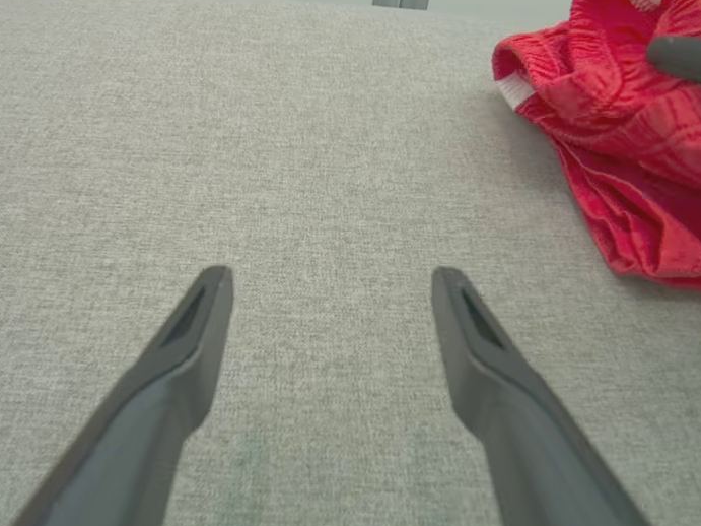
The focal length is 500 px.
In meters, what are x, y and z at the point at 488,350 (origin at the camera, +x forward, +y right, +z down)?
(0.082, 0.022, 0.014)

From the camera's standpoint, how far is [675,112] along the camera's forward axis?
175 millimetres

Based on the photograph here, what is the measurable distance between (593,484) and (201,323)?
0.063m

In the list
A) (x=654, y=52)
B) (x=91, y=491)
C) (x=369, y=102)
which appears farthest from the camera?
(x=369, y=102)

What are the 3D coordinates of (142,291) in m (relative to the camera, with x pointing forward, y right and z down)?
(0.163, -0.070, 0.010)

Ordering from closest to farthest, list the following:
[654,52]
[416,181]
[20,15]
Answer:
[654,52]
[416,181]
[20,15]

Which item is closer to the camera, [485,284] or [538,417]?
[538,417]

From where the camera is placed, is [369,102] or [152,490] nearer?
[152,490]

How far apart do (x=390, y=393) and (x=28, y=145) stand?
183mm

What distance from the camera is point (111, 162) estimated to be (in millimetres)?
200

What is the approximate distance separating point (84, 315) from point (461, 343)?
0.125 m

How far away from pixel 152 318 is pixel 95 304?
20mm

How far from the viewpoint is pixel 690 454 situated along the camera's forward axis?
154mm

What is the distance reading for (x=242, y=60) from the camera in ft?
0.889

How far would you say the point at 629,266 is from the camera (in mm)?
186

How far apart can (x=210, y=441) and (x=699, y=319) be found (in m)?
0.175

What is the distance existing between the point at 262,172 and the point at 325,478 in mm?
125

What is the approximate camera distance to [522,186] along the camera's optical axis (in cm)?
22.0

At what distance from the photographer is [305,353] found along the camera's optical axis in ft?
0.513

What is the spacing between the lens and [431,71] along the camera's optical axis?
0.286m

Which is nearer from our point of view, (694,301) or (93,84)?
(694,301)

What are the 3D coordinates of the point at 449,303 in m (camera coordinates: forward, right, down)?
(0.094, 0.018, 0.007)

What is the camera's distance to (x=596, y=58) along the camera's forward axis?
0.202 metres
